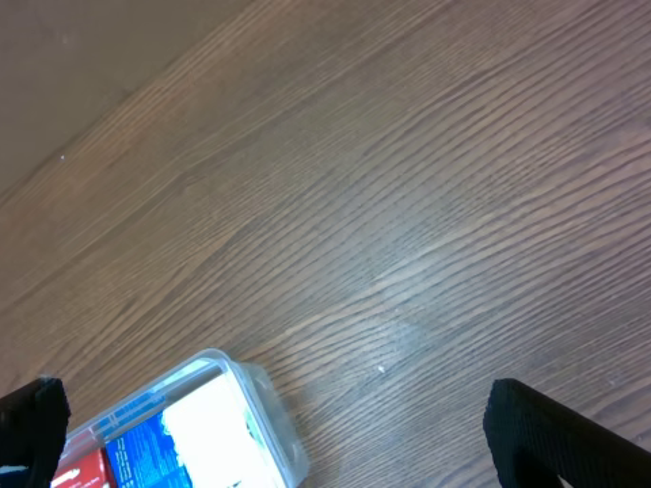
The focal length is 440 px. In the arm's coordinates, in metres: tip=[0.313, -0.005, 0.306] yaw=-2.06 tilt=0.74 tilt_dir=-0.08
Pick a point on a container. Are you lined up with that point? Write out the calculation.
Container: at (209, 365)
Where the gripper would land if lowered straight down: (395, 363)
Error right in the image ≈ -0.151 m
Error up in the image ≈ -0.003 m
Image right, in the arm's axes = (cos(yaw), sin(yaw)) = (cos(-2.06), sin(-2.06)) = (-0.470, -0.883)
Image up, in the arm's axes = (-sin(yaw), cos(yaw)) = (0.883, -0.470)
Move = error right * image right + error up * image up = -0.151 * (-0.470, -0.883) + (-0.003) * (0.883, -0.470) = (0.068, 0.135) m
New position = tip + move = (0.313, -0.005) + (0.068, 0.135) = (0.381, 0.130) m
Length of the move = sqrt(0.068^2 + 0.135^2) = 0.151 m
Lined up (within 0.02 m)? 0.151 >= 0.02, so no
